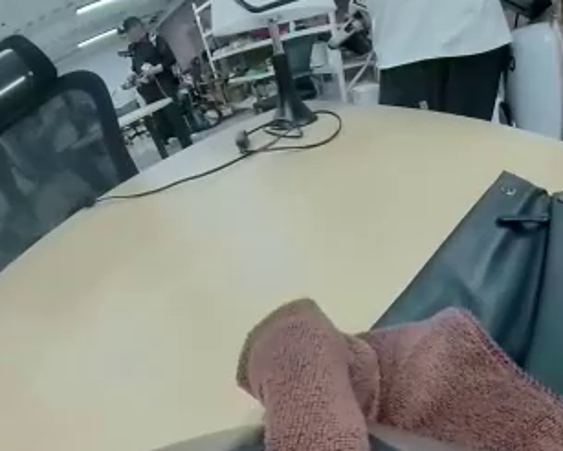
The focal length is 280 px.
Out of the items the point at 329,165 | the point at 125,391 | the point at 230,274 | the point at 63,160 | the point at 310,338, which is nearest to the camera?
the point at 310,338

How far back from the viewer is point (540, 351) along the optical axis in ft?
0.313

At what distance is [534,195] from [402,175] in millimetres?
144

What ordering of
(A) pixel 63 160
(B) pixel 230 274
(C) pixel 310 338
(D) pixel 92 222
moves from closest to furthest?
(C) pixel 310 338
(B) pixel 230 274
(D) pixel 92 222
(A) pixel 63 160

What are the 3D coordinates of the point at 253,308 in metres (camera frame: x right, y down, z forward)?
(-0.021, 0.060, 0.196)

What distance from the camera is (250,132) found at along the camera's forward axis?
0.572 m

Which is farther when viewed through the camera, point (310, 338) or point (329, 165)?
point (329, 165)

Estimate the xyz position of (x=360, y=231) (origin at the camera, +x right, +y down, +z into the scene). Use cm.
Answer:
(6.9, 0.4, 24.0)

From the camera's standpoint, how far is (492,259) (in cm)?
15.3

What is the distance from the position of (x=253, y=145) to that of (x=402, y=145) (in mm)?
252

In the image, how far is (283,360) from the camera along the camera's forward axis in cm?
8.6

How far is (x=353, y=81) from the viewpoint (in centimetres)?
286.0

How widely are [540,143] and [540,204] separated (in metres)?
0.246

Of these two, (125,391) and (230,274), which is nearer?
(125,391)

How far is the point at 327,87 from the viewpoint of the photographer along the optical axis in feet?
10.084

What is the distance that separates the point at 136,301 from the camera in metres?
0.239

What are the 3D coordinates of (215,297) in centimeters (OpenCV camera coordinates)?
(-5.4, 5.7, 21.6)

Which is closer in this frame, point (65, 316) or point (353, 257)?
point (353, 257)

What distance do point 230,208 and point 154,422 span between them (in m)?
0.242

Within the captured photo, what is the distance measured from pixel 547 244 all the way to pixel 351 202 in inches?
7.08

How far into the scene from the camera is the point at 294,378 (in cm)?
8.0

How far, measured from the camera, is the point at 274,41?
50.0 centimetres

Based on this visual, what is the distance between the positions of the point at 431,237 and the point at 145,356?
246 mm
